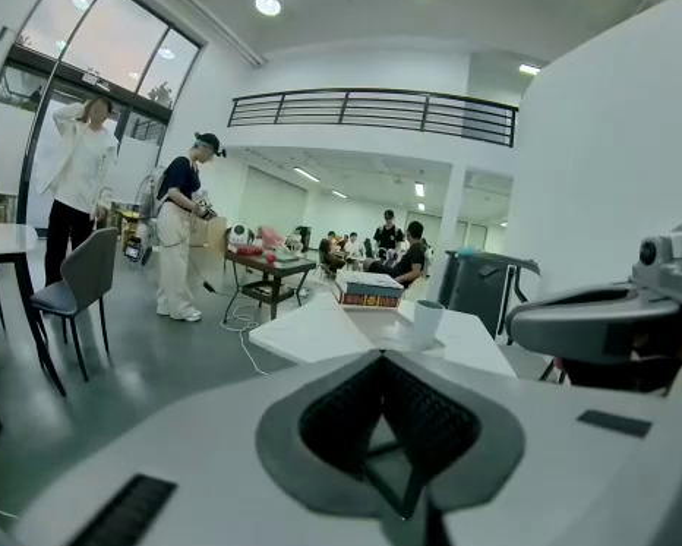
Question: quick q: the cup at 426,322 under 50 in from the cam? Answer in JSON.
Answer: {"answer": true}

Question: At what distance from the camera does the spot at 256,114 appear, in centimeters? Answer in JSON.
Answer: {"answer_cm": 433.8}

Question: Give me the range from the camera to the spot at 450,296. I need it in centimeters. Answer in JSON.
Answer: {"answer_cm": 230.5}

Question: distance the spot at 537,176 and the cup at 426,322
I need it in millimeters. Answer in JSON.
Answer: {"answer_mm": 2486}

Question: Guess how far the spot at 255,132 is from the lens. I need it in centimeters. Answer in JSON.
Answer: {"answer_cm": 424.9}

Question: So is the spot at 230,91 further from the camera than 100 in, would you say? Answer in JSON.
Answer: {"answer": true}

